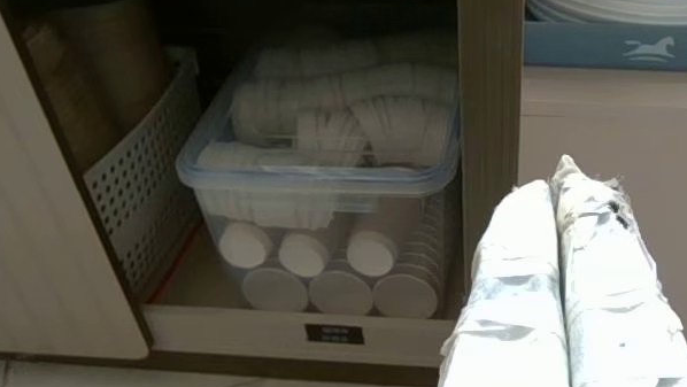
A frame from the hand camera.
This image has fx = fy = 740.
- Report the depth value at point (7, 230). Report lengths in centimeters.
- The range from the camera to point (7, 230) is 87.8 cm.
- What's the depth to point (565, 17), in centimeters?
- The estimated depth of point (565, 17) from the camera is 68.8 cm.
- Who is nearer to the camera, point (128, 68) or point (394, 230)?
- For point (128, 68) versus point (394, 230), closer to the camera is point (394, 230).
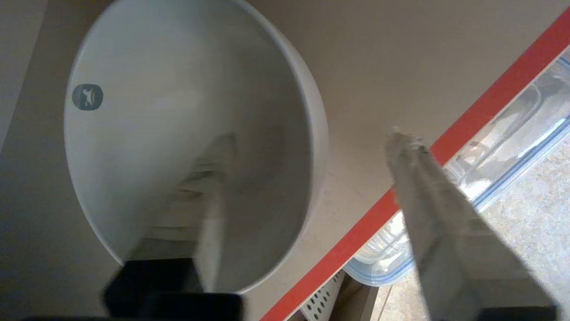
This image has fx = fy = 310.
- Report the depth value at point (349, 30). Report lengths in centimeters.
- The range from the camera to point (349, 30) is 14.1 cm.
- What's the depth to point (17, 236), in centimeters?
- The estimated depth of point (17, 236) from the camera is 29.6 cm.
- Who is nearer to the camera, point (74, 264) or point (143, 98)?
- For point (74, 264) versus point (143, 98), closer to the camera is point (143, 98).
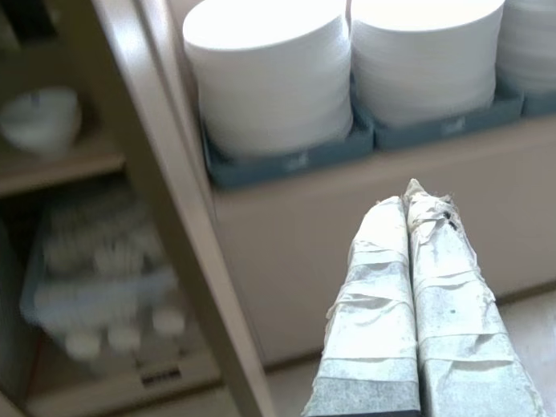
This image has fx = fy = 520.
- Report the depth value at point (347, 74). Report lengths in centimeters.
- The range from the camera to point (347, 74) is 84.2 cm.
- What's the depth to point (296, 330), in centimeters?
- The estimated depth of point (296, 330) from the camera is 97.9 cm.
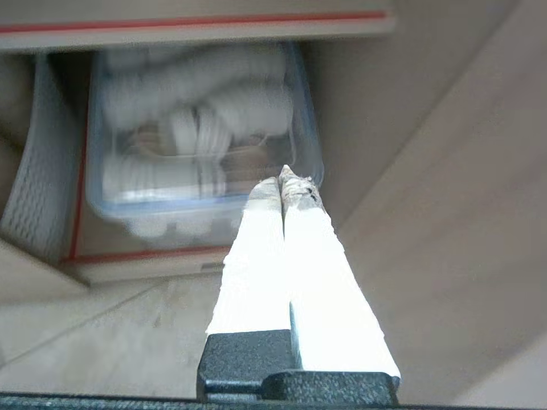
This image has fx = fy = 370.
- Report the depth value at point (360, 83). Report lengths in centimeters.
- The range from the camera to point (360, 83) is 39.5 cm.
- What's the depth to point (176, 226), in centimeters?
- The estimated depth of point (176, 226) from the camera is 56.7 cm.
